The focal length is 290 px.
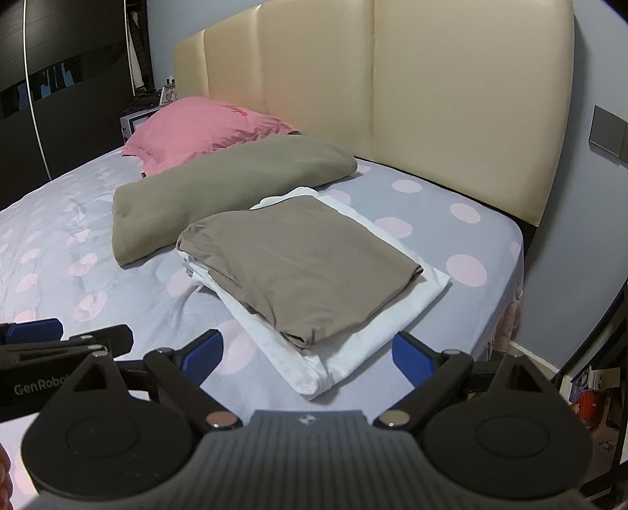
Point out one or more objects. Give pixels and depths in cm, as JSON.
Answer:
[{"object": "folded brown garment", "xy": [302, 267], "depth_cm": 37.1}, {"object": "folded olive blanket", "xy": [220, 188], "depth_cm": 53.2}, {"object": "folded white garment", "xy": [353, 345], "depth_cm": 31.1}, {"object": "pink pillow", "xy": [196, 130], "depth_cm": 83.5}]

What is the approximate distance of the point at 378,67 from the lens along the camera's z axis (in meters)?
0.61

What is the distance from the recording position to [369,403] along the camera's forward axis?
0.27 meters

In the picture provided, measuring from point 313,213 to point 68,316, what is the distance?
0.45 metres

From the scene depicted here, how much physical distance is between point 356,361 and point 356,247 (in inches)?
6.34

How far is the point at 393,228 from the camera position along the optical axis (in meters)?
0.51

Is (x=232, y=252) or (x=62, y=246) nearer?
(x=232, y=252)

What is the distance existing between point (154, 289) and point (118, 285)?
0.270 ft

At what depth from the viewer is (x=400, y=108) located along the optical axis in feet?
2.10

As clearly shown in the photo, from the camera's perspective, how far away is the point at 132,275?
17.14 inches

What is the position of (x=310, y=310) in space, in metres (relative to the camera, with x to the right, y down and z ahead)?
(0.001, 0.049, 0.321)

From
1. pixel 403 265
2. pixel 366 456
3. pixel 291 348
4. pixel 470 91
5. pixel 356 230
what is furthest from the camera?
pixel 470 91

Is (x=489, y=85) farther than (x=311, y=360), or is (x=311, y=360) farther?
(x=489, y=85)

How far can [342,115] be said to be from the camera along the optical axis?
0.78 meters

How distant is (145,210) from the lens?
493 millimetres

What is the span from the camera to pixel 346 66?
67.3cm

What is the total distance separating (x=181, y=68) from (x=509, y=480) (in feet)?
6.01

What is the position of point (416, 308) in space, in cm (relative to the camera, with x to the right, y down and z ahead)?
(13.5, 5.4, 35.4)
